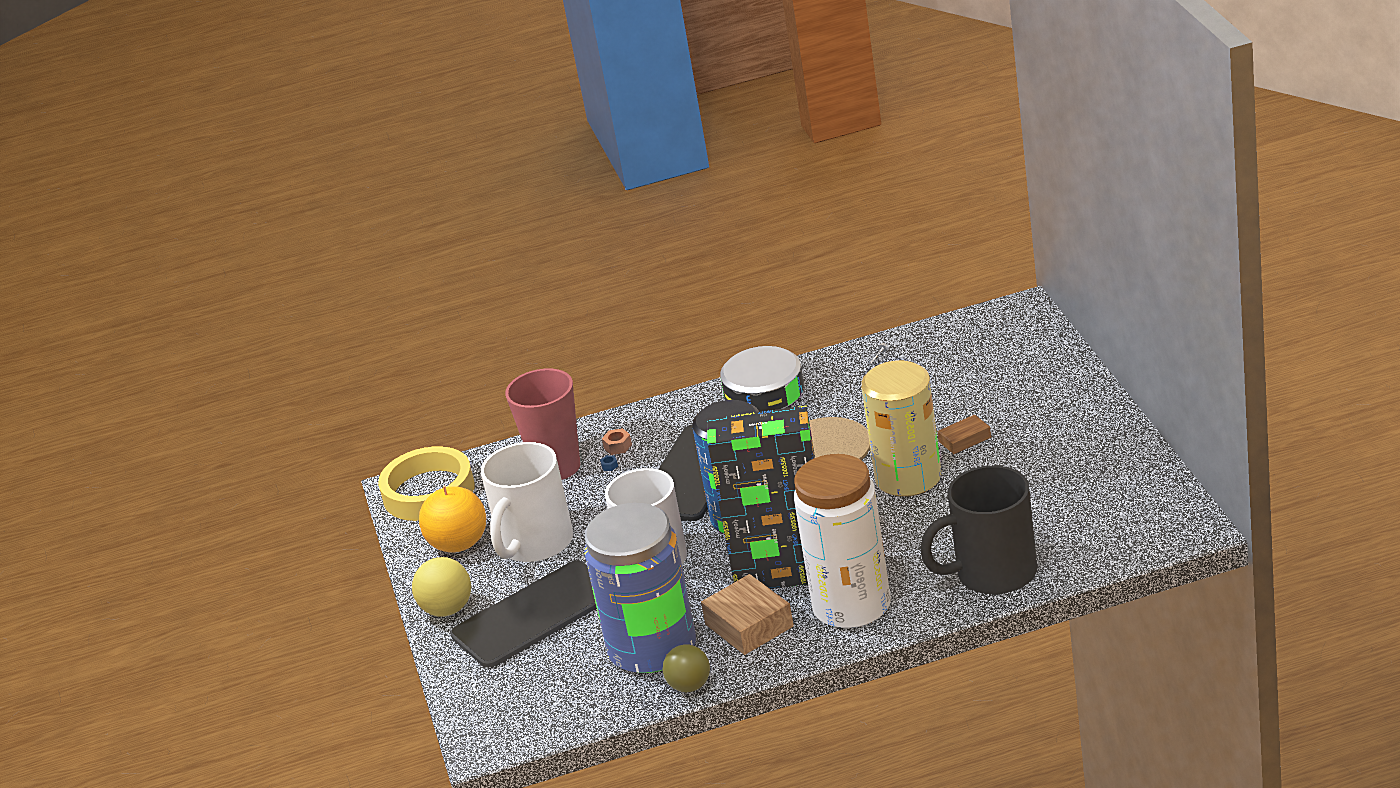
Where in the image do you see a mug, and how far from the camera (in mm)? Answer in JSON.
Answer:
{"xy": [526, 502], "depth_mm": 2462}

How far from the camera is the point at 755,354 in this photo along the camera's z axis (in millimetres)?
2684

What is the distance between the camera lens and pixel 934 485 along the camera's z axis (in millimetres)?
2495

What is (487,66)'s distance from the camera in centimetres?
534.9

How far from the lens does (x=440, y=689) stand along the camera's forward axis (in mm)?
2360

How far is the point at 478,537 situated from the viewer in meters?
2.518

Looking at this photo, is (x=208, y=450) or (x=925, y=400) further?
(x=208, y=450)

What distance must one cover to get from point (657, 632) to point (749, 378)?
42.7 cm

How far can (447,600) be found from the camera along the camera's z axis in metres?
2.418

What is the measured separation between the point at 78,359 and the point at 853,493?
266.5cm

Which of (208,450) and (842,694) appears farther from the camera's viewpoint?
(208,450)

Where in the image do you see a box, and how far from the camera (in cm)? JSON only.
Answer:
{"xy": [761, 491], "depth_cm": 234.3}

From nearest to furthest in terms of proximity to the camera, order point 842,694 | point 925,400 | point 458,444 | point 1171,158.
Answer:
point 1171,158 < point 925,400 < point 842,694 < point 458,444

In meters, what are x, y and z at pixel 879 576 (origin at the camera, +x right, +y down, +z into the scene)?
(0.163, 0.166, 2.319)

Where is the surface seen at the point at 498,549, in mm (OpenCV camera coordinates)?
(-194, 150, 2454)

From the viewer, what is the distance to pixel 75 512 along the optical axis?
13.748 ft

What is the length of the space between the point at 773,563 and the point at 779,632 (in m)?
0.074

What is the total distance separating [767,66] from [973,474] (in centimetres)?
283.6

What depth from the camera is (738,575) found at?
239.6 cm
